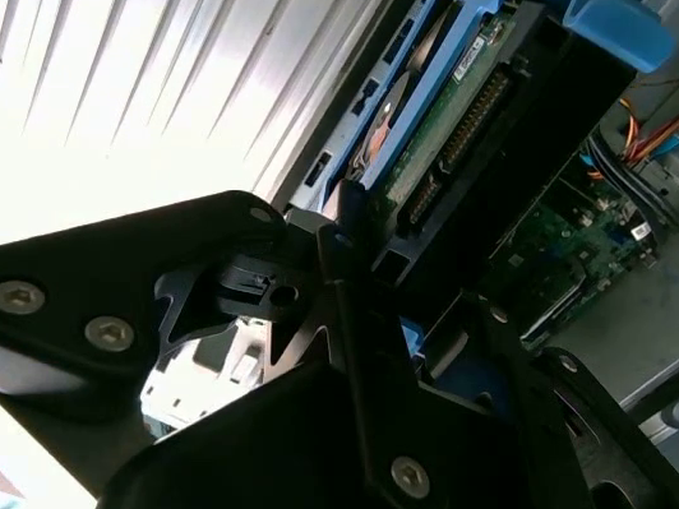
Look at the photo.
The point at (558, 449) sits 8.4 centimetres from the camera.
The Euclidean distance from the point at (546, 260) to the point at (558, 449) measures 45.6 centimetres.
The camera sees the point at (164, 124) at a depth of 49.5 centimetres.
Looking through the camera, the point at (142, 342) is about 7.4 centimetres away.
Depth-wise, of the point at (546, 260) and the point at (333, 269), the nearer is the point at (333, 269).
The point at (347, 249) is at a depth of 11.6 centimetres.
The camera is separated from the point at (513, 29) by 11.1 centimetres.
